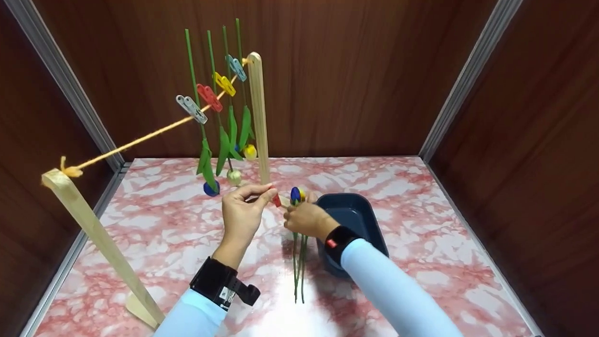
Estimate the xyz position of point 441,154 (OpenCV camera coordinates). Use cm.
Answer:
(55.5, -5.4, 99.7)

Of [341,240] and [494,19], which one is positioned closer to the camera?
[341,240]

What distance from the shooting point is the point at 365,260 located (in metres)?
0.439

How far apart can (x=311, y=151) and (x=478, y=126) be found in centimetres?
56.4

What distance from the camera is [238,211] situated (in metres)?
0.445

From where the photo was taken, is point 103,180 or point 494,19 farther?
point 103,180

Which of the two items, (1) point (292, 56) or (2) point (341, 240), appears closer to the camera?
(2) point (341, 240)

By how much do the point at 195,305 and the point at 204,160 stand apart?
0.784 feet

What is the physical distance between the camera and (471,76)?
81.2cm

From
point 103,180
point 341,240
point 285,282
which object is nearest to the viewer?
point 341,240

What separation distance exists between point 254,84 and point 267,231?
16.29 inches

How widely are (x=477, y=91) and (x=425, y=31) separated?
10.41 inches

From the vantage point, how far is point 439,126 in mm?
956

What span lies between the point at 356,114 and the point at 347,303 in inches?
23.89

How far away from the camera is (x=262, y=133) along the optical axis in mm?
620

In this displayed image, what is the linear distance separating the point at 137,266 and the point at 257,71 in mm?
569

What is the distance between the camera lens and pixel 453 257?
0.712 metres

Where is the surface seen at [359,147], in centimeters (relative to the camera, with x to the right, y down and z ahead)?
(24.2, -8.3, 102.0)

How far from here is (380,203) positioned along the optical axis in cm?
83.7

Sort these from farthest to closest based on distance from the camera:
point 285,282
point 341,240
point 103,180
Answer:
point 103,180 > point 285,282 > point 341,240

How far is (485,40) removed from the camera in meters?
0.748

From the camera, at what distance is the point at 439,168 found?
100.9 centimetres

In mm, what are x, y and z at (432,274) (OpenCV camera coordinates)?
(353, 280, 673)
